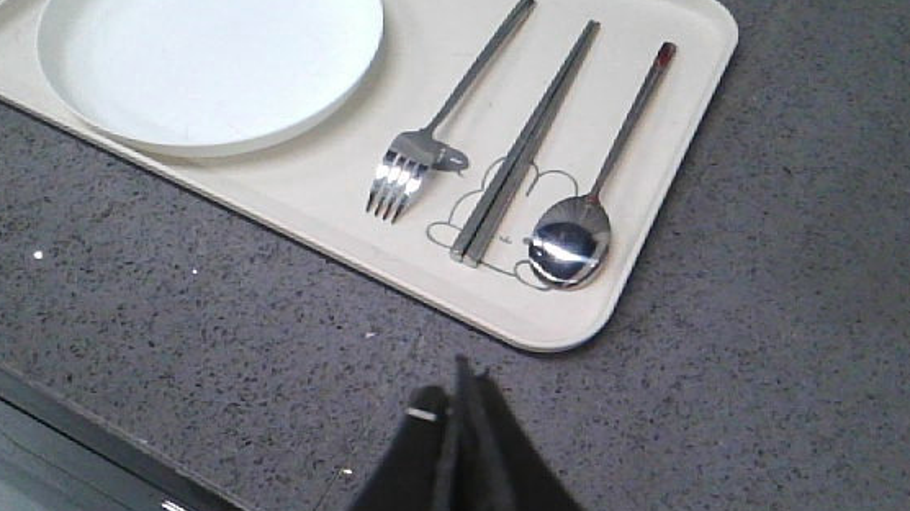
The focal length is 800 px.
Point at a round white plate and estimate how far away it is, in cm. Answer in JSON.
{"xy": [211, 35], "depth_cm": 45.8}
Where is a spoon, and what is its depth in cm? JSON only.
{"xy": [568, 244], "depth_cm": 38.1}
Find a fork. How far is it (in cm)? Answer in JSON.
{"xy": [414, 153], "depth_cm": 40.9}
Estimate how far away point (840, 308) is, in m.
0.379
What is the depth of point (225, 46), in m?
0.453
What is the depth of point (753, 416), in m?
0.347
